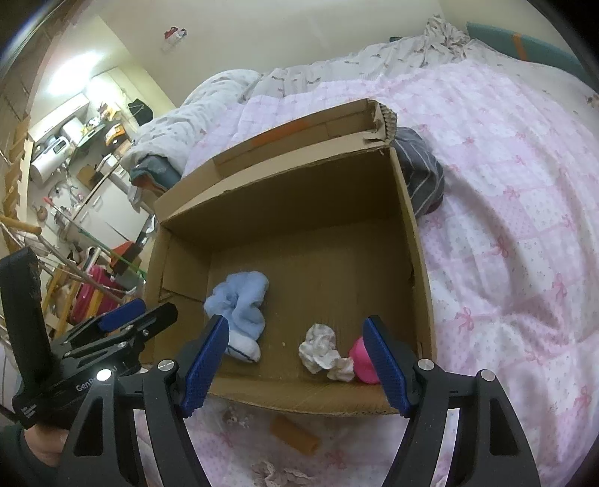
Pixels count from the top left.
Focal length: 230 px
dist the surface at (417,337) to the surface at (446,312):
49 mm
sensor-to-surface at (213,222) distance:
260 mm
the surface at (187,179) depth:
321 mm
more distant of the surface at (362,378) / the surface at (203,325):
The surface at (203,325)
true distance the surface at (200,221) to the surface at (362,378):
243 mm
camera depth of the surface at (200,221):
258 mm
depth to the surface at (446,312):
182 mm
